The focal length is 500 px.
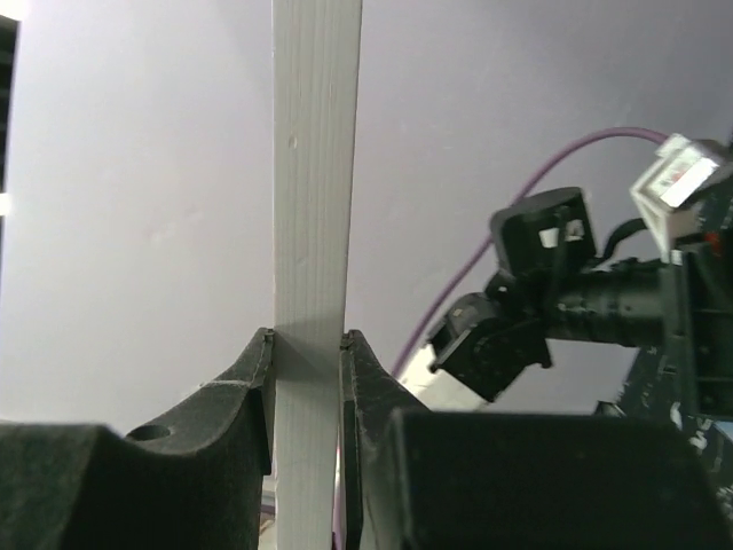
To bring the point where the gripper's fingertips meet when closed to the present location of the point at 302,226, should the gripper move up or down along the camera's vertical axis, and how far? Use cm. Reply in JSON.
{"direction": "up", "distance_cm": 3.1}

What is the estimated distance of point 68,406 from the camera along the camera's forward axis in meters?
0.78

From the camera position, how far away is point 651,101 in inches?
26.13

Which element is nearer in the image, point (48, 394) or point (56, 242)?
point (56, 242)

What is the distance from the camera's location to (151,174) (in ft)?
2.24

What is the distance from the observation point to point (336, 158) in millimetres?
117

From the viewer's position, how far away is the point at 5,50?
8.003 feet

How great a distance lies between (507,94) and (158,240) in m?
0.52

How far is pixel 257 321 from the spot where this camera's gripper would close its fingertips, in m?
0.61

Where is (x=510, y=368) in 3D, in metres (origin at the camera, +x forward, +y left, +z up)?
(0.393, -0.111, -0.073)

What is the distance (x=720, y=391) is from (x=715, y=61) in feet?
1.79

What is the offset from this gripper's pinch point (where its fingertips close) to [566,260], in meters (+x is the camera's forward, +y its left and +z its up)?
(0.230, -0.165, 0.030)

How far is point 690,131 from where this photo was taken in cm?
67.4

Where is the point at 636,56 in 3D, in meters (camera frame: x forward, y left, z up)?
(0.650, -0.342, 0.277)

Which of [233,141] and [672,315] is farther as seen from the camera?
[233,141]

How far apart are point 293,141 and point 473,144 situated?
0.60 metres

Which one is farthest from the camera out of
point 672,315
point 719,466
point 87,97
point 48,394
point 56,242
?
point 48,394

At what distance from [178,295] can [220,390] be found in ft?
2.25

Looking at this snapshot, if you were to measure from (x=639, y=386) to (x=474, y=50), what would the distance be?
0.51 metres

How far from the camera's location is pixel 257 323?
74.0 centimetres

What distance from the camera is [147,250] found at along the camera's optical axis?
2.335 feet

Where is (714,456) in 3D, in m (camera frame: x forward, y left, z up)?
(0.565, -0.383, -0.200)

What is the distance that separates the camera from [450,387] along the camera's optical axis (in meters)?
0.40

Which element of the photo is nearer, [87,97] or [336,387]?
[336,387]

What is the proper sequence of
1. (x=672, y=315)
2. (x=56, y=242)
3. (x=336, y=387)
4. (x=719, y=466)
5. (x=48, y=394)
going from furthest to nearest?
(x=48, y=394) → (x=56, y=242) → (x=719, y=466) → (x=672, y=315) → (x=336, y=387)

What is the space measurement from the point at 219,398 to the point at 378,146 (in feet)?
2.03

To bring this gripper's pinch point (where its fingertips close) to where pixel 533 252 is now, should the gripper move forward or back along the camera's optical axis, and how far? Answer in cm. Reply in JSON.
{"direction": "forward", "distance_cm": 23.9}
